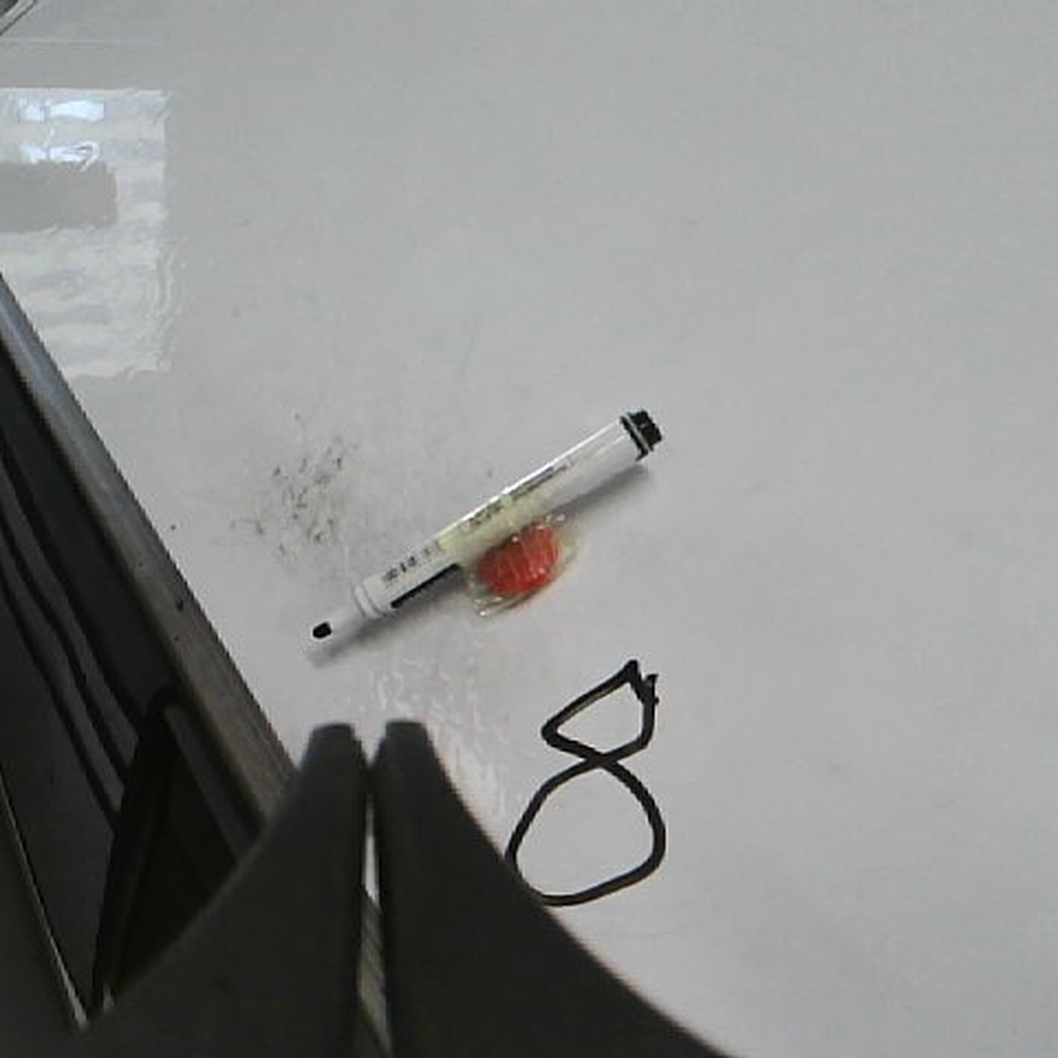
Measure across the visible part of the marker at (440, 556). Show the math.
Physical span ≈ 14.1 cm
Opposite edges: (314, 636), (652, 424)
Span in the image = sqrt((652 - 314)^2 + (636 - 424)^2) = 399 px
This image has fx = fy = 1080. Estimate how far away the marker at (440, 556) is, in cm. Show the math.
Depth = focal length * physical span / span in the image = 1080 * 14.1 / 399 = 38.2 cm
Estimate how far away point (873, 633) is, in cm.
30.5
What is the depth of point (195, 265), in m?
0.568
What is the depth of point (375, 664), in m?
0.387
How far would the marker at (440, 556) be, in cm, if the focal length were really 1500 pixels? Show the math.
Depth = focal length * physical span / span in the image = 1500 * 14.1 / 399 = 53.0 cm
